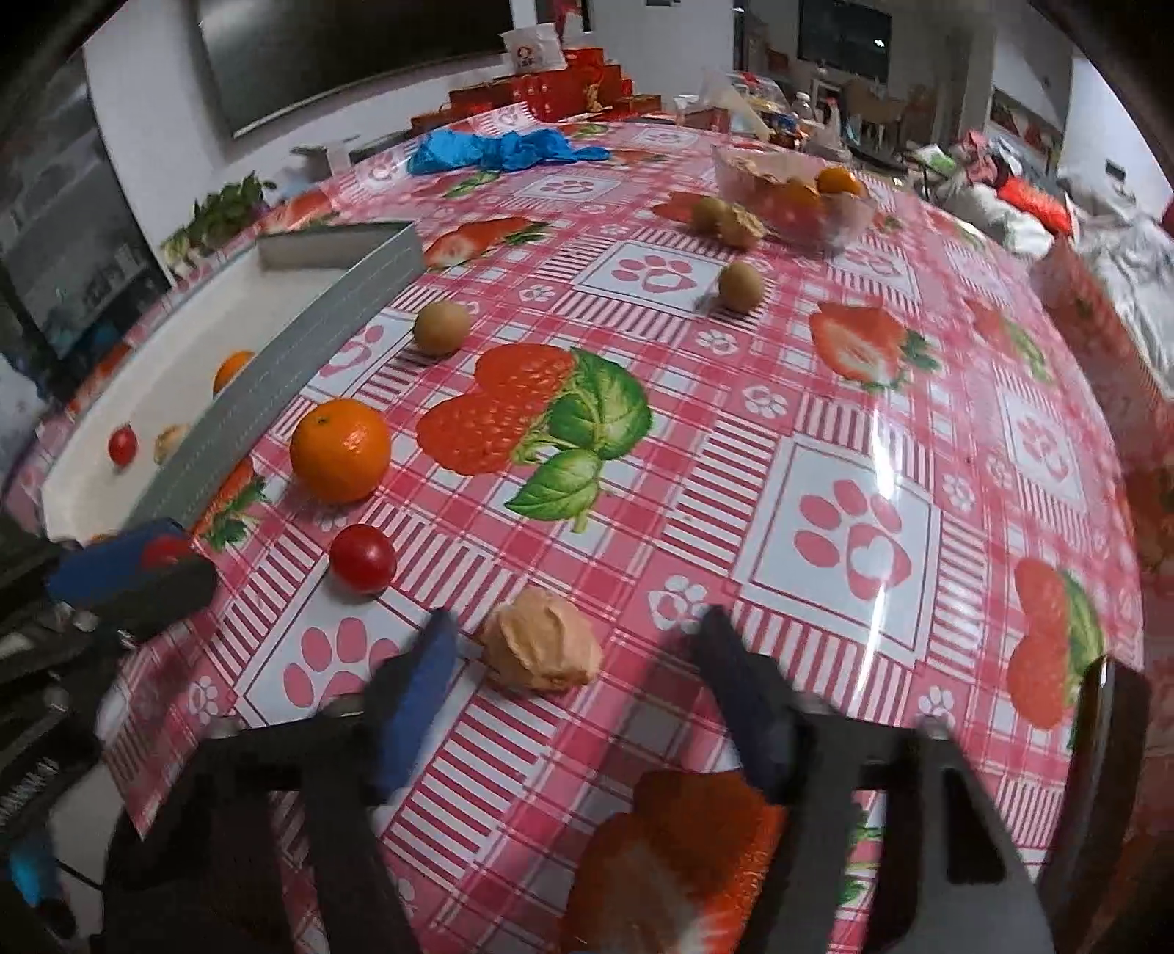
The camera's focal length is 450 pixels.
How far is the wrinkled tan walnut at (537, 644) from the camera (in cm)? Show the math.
True span ≈ 2.5 cm
Edges: (511, 604), (566, 688)
Span in pixels = √((566 − 511)² + (688 − 604)²) = 100 px
Depth = focal length × true span / span in pixels = 450 × 2.5 / 100 = 11.2 cm
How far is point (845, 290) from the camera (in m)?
0.218
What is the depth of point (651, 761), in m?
0.105
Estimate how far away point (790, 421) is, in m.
0.164
